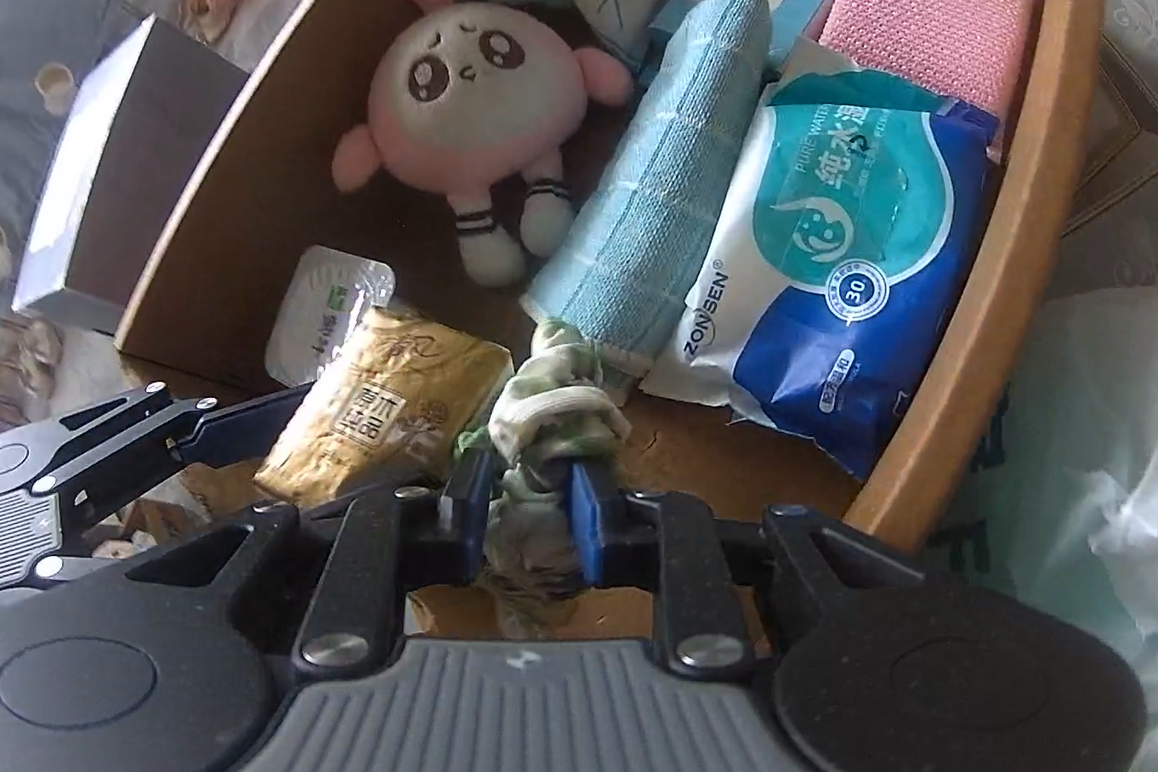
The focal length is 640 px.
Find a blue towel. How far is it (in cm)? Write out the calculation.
Pixel: (630, 258)
Edge pixels: (614, 152), (719, 212)
Span in the image = √((719 - 614)² + (212 - 152)²) = 121 px
Real span ≈ 4.5 cm
Distance from the camera = focal length × real span / span in the image = 640 × 4.5 / 121 = 23.8 cm
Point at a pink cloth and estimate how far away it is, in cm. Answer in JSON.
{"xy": [932, 9], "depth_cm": 20.3}
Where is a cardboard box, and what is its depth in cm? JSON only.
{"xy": [332, 44], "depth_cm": 28.1}
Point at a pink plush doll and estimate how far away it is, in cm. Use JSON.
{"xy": [479, 93], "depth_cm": 26.8}
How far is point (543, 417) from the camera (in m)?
0.122
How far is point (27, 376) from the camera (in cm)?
169.9
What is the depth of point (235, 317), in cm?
28.4
